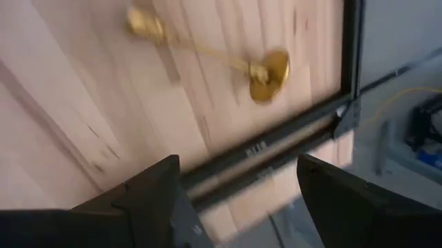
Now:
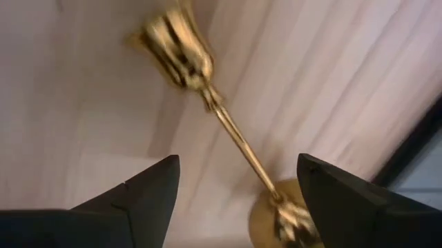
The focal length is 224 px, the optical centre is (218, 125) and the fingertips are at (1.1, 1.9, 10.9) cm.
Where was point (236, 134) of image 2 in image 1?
[210, 53]
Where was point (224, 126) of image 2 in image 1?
[199, 53]
